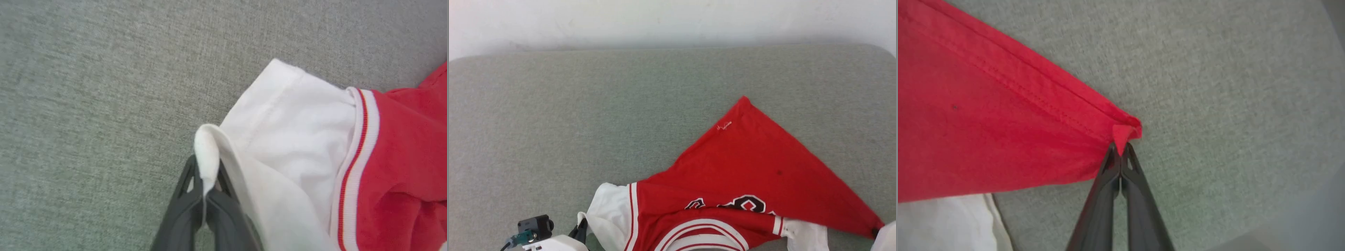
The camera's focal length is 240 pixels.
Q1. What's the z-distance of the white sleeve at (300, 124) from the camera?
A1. 128 millimeters

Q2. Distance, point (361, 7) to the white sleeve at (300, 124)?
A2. 128 millimeters

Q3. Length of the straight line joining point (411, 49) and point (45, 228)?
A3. 270 millimeters

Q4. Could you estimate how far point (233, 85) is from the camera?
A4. 129 millimeters

